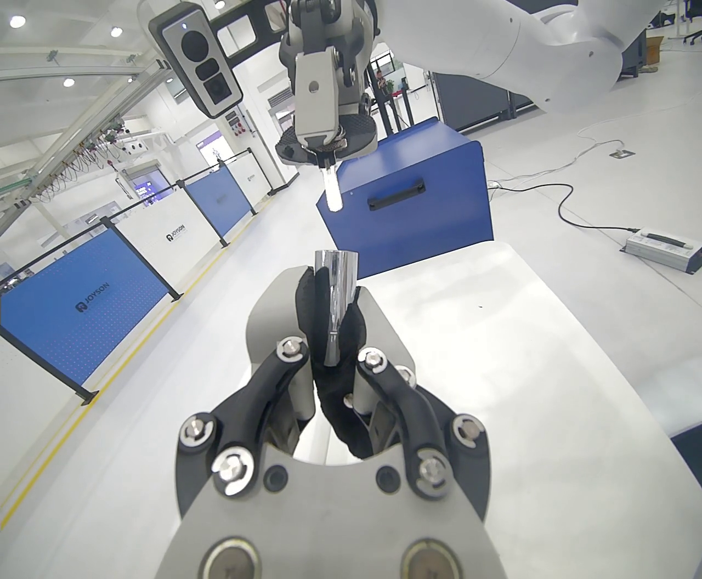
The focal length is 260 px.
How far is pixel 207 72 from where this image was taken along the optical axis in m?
0.180

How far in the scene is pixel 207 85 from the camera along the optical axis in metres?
0.188

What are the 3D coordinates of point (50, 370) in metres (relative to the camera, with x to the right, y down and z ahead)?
(-2.715, 0.729, 2.281)

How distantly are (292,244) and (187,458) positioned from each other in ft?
10.274

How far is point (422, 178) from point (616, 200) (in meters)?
1.638

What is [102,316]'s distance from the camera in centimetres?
277.9

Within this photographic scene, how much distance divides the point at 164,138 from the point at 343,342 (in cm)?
726.0

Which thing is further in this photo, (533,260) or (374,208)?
(533,260)

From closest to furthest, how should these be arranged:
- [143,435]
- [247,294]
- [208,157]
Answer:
[143,435] < [247,294] < [208,157]

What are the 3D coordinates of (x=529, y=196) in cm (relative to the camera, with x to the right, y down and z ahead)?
(139.4, -70.7, 182.9)

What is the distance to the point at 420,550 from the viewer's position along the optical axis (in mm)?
48

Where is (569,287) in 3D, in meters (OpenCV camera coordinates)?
(1.047, -0.032, 1.132)

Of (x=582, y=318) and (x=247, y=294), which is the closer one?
(x=582, y=318)

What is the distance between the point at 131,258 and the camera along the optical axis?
124.50 inches

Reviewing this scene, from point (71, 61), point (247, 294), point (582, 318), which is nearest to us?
point (582, 318)

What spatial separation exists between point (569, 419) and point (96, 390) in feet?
11.243

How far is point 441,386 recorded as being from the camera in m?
0.393

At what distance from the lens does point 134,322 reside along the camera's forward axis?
3055mm

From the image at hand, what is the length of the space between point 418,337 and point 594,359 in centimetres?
24.9

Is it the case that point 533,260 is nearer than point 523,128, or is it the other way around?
point 533,260

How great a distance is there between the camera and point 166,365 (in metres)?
2.134

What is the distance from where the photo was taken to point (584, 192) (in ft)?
5.172
